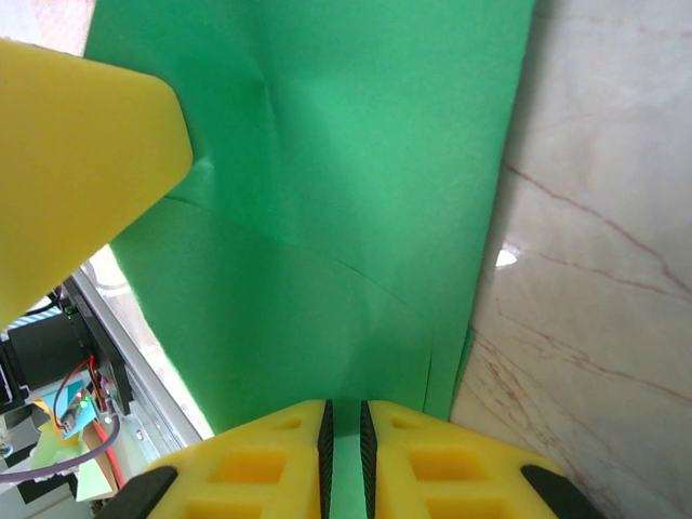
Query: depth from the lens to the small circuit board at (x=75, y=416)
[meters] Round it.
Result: approximately 0.43 m
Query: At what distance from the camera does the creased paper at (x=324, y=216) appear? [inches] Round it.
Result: approximately 3 in
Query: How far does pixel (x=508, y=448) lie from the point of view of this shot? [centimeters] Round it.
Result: approximately 7 cm
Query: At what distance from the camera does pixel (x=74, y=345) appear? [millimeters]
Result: approximately 404 mm
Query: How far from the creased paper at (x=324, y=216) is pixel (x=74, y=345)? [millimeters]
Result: approximately 420 mm
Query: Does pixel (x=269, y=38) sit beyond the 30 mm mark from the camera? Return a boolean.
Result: true
